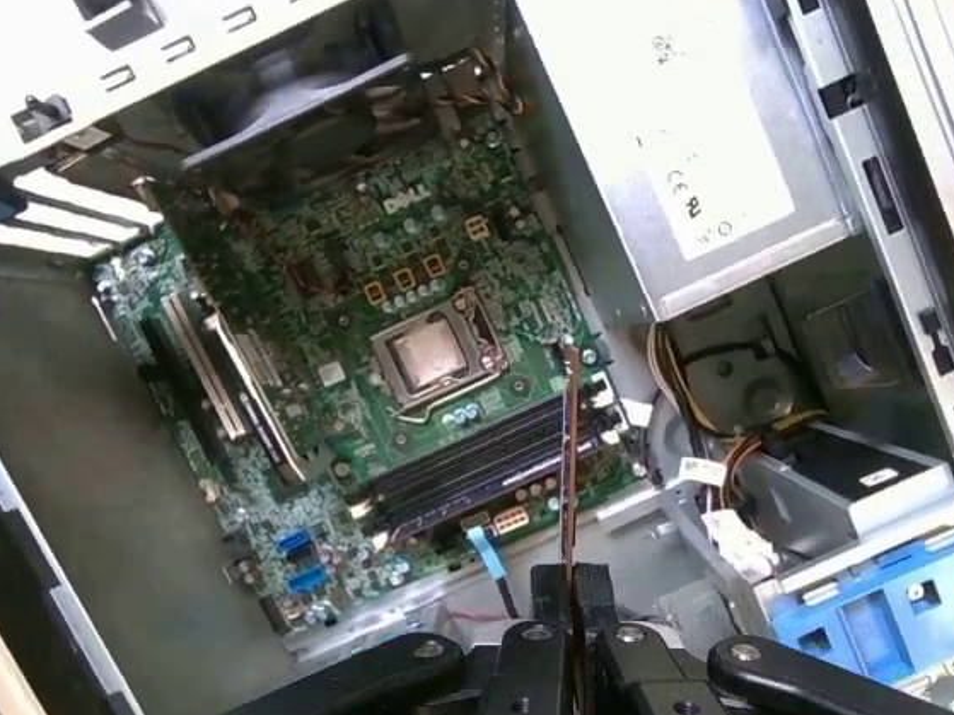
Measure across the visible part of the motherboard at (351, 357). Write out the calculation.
Actual size: about 24.4 cm
Edges: (176, 437), (561, 262)
Apparent size = sqrt((561 - 176)^2 + (437 - 262)^2) = 423 px
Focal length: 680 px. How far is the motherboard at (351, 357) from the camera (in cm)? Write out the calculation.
Depth = focal length * actual size / apparent size = 680 * 24.4 / 423 = 39.2 cm
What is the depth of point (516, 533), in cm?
39.6
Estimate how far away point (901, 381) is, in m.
0.25
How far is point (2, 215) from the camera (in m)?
0.25
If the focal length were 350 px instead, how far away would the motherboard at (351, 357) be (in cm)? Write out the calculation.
Depth = focal length * actual size / apparent size = 350 * 24.4 / 423 = 20.2 cm
